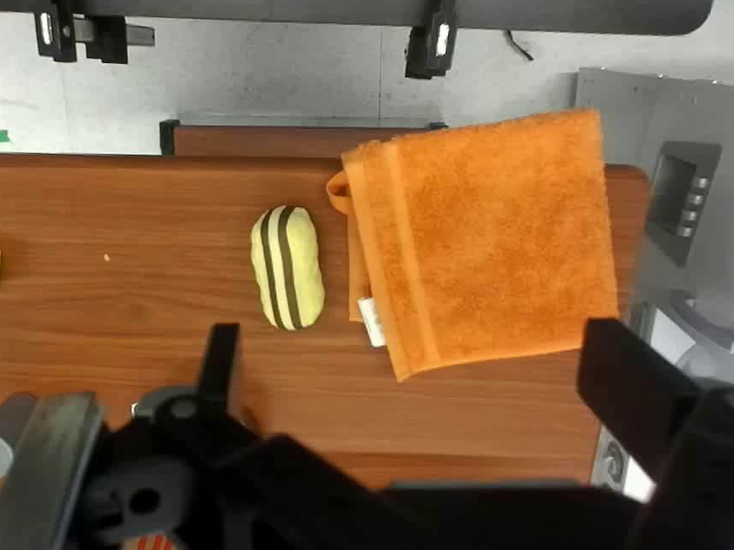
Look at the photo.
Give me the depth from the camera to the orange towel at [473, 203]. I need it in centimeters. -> Roughly 43.1 centimeters
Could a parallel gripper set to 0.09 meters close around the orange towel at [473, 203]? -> Nope
